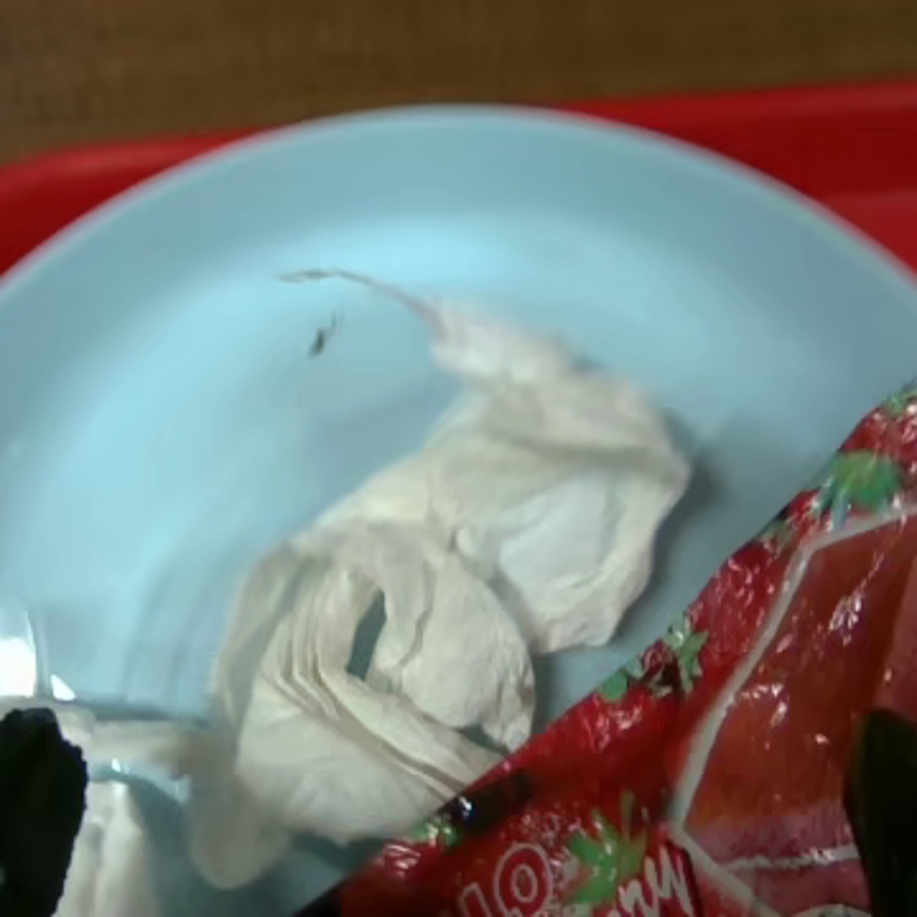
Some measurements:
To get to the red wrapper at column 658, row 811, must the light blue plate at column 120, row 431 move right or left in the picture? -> Right
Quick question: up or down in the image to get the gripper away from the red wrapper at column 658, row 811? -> Up
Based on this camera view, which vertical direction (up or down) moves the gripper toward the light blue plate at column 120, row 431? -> Up
